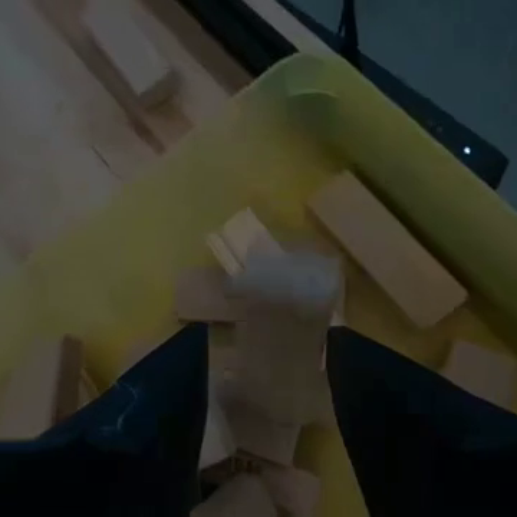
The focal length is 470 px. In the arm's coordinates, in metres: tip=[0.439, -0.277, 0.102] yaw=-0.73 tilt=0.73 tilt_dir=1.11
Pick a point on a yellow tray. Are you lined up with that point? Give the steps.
Yellow tray: pixel (239, 158)
Where the gripper would land if lowered vertically: (294, 364)
Error right in the image ≈ -0.021 m
Error up in the image ≈ 0.088 m
Image right, in the arm's axes = (cos(yaw), sin(yaw)) = (cos(-0.73), sin(-0.73)) = (0.745, -0.667)
Image up, in the arm's axes = (-sin(yaw), cos(yaw)) = (0.667, 0.745)
Move = error right * image right + error up * image up = -0.021 * (0.745, -0.667) + 0.088 * (0.667, 0.745) = (0.043, 0.080) m
New position = tip + move = (0.439, -0.277) + (0.043, 0.080) = (0.482, -0.197) m
Distance to move = sqrt(0.043^2 + 0.080^2) = 0.091 m
Lined up (within 0.02 m)? 0.091 >= 0.02, so no
